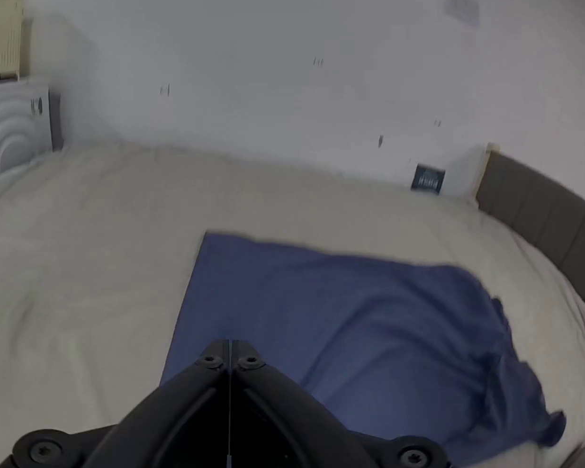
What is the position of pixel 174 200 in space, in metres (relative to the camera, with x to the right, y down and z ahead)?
(-0.282, -0.082, 0.599)

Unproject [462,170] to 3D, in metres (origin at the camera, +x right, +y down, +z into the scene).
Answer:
(0.899, -0.307, 1.224)

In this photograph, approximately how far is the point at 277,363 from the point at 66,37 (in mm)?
1605

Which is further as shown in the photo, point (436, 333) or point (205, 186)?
point (205, 186)

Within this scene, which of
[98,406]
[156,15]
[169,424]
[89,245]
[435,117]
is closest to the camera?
[169,424]

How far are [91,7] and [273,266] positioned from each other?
1.428 metres

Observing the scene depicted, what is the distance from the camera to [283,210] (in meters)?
0.675

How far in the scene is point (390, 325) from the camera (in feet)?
1.335

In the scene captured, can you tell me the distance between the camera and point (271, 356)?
0.312m

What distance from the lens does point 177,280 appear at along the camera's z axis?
38.2 cm

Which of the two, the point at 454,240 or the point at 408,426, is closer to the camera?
the point at 408,426

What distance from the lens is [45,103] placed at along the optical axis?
0.767 meters

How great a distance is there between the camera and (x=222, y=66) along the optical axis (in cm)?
94.5

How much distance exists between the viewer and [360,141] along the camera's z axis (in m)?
1.139

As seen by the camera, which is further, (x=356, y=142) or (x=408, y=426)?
(x=356, y=142)

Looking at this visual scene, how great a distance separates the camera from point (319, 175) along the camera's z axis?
3.448ft

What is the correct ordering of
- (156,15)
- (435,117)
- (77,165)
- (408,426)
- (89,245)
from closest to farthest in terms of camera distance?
(408,426) < (89,245) < (77,165) < (156,15) < (435,117)

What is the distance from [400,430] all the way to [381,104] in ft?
3.781

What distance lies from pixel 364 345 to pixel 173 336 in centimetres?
26.0

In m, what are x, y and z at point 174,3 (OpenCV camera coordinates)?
(-0.439, -0.979, 0.775)

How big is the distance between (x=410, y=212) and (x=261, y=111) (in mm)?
708

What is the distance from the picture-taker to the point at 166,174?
0.738 metres

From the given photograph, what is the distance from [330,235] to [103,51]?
1.270m
